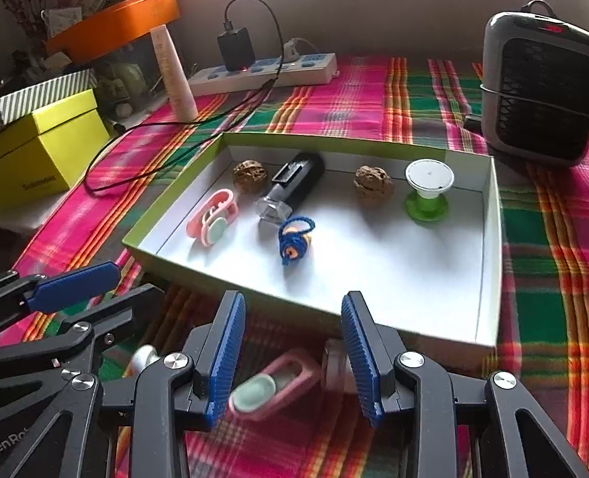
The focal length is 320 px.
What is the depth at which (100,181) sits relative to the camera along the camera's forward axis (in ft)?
1.165

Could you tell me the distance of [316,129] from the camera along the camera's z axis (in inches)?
12.72

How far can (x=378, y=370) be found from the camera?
0.249 feet

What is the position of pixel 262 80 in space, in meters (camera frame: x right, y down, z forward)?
(-0.047, -0.235, 0.431)

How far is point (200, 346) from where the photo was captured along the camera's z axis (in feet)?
0.292

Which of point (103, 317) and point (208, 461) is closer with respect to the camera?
point (103, 317)

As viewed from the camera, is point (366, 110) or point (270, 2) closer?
point (366, 110)

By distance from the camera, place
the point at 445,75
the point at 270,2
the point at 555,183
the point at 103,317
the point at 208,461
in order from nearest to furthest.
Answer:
the point at 103,317 < the point at 208,461 < the point at 555,183 < the point at 445,75 < the point at 270,2

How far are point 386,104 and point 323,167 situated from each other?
0.151 m

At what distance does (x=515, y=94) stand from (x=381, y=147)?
129 millimetres

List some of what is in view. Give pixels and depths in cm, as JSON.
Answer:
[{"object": "grey heater", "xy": [544, 90], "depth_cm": 17.6}]

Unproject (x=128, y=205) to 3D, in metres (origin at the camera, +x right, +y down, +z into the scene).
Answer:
(-0.177, -0.034, 0.306)

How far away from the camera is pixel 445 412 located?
0.195 ft

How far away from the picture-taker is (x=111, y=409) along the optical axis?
0.062 meters

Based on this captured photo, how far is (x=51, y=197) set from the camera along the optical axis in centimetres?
37.2

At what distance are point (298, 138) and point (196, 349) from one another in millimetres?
209

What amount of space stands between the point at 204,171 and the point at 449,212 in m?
0.208

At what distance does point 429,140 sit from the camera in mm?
277
